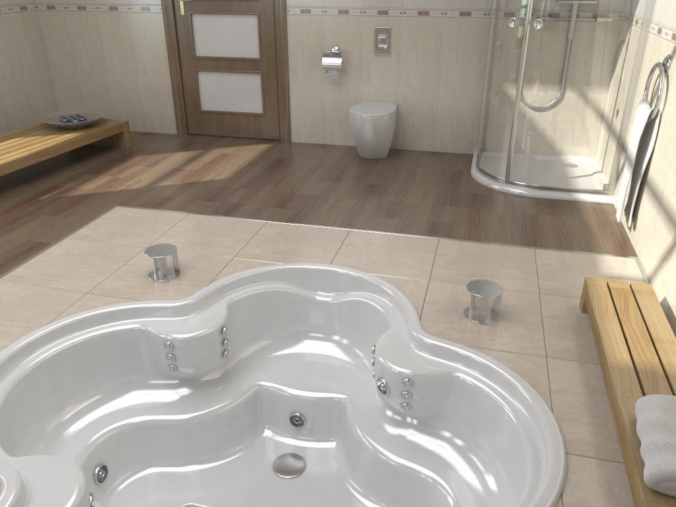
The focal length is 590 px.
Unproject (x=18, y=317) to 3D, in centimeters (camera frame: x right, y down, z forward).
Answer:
(-136, 27, 249)

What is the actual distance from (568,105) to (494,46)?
2.04 feet

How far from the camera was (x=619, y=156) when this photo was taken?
11.7 feet

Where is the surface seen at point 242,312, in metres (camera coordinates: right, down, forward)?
(-0.45, 0.28, 2.79)

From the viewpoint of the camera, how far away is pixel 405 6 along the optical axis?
4.33 m

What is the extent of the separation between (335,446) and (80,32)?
4.29 meters

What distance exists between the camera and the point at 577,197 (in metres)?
3.72

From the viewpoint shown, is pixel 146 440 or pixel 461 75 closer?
pixel 146 440

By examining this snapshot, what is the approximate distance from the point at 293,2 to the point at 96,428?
344 cm

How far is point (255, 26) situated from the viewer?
470 centimetres

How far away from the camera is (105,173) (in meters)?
4.23

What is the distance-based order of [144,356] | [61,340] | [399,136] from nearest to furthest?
[61,340], [144,356], [399,136]

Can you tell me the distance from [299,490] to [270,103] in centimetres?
336

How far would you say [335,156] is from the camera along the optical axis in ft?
15.1

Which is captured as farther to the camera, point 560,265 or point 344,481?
point 560,265

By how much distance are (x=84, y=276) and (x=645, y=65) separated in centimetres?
318

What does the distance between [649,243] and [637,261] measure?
15 cm

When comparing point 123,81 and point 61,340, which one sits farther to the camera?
point 123,81

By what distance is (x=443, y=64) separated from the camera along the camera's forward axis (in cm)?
443

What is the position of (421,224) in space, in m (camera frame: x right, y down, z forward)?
(0.48, -0.17, 3.38)

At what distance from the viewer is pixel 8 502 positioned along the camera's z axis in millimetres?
1601

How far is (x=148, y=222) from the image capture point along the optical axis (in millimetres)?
3414

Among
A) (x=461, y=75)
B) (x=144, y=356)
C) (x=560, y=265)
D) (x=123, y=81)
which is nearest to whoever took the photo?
(x=144, y=356)
